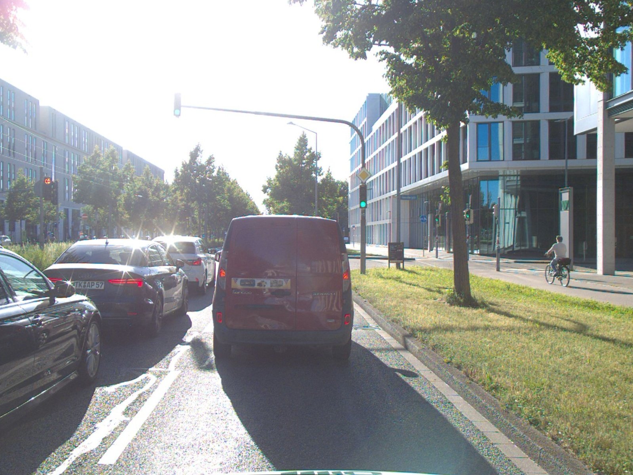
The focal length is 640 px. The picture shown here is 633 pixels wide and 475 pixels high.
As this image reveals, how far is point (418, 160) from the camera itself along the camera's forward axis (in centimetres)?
6835

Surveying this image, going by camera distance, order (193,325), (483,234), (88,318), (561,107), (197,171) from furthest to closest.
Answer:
(197,171)
(483,234)
(561,107)
(193,325)
(88,318)

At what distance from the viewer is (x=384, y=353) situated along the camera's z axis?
871 centimetres

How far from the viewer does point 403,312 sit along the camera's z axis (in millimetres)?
11807

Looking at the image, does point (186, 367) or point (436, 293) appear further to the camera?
point (436, 293)

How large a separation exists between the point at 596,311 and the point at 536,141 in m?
38.9

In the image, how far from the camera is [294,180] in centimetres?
6644

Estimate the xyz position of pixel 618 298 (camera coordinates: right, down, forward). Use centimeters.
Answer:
(844, 163, 1816)

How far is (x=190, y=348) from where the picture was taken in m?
8.51

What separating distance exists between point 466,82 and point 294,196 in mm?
52409

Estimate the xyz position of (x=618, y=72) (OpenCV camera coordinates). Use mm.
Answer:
(6020, -3124, 12883)

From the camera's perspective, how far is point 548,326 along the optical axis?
10362mm

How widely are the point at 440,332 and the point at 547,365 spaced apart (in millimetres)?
2466

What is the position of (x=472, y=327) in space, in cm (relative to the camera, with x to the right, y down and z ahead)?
(242, 134, 1002)

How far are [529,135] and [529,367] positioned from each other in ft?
149

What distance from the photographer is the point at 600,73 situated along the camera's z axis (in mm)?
12529

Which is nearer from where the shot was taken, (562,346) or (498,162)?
(562,346)

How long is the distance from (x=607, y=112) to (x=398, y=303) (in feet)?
69.1

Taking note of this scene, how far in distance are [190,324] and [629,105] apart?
23.7 meters

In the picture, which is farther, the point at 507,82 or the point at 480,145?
the point at 480,145

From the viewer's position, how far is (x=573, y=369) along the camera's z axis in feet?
22.8

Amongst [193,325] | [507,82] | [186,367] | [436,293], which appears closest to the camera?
[186,367]

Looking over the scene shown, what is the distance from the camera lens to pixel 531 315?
11973 mm
